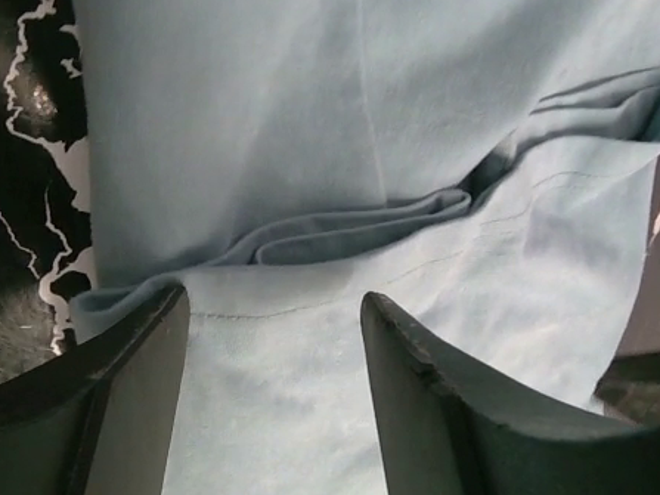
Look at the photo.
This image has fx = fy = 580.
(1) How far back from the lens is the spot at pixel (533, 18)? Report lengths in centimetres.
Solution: About 16.9 centimetres.
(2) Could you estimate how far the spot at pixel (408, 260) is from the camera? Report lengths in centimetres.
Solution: Its depth is about 17.9 centimetres.
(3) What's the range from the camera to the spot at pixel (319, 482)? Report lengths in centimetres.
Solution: Close to 21.9 centimetres.
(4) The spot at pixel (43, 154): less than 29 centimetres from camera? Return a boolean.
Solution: true
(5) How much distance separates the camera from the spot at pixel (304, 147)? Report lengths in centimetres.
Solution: Roughly 15.2 centimetres.
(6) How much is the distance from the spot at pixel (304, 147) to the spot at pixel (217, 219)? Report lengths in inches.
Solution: I get 1.2 inches.
